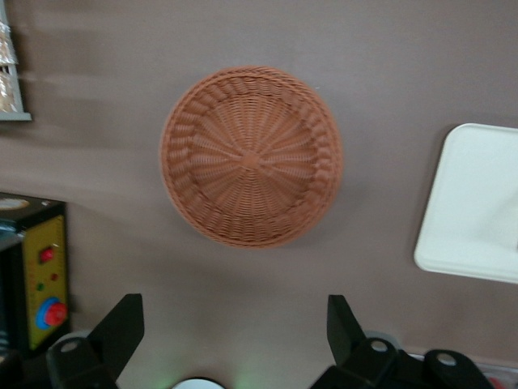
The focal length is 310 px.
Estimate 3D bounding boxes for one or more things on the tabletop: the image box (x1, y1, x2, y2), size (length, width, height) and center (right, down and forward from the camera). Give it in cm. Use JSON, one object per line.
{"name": "brown wicker basket", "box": [160, 66, 342, 248], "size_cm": [28.1, 28.0, 5.7], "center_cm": [-1.3, -5.6, 52.7]}

